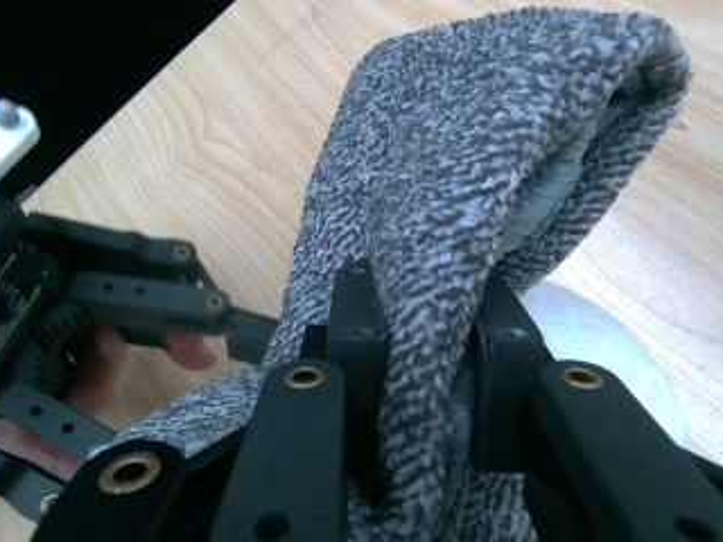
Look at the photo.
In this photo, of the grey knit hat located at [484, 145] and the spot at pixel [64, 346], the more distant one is the spot at pixel [64, 346].
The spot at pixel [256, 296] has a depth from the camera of 26.4 centimeters.
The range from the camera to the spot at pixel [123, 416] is 27.0 centimeters.
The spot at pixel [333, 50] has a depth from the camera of 30.8 centimeters.
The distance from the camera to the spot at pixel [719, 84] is 20.9 centimeters.
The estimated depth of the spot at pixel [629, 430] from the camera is 6.0 centimeters.
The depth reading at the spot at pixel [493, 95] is 8.4 centimeters.
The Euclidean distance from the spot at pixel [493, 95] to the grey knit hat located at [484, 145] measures 1.1 centimeters.
